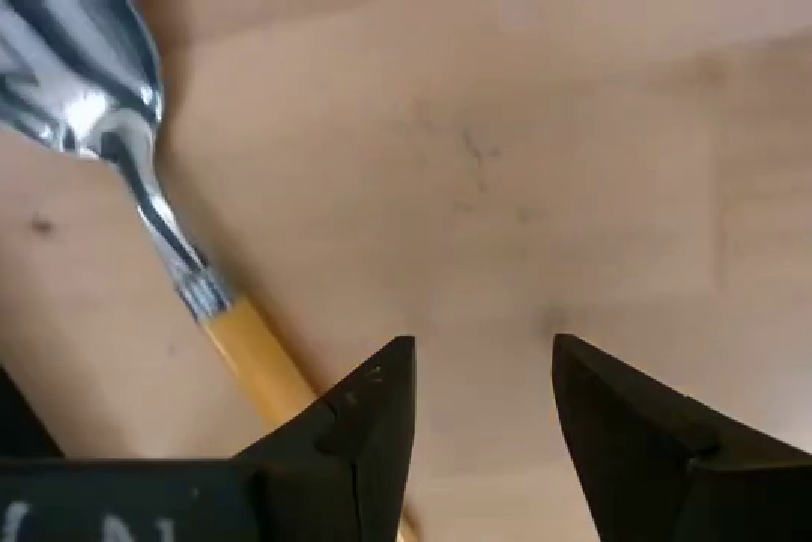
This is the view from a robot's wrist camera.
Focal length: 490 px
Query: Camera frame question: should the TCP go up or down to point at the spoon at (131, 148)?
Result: Move the hand up.
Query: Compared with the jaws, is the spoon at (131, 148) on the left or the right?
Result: Confirmed: left.
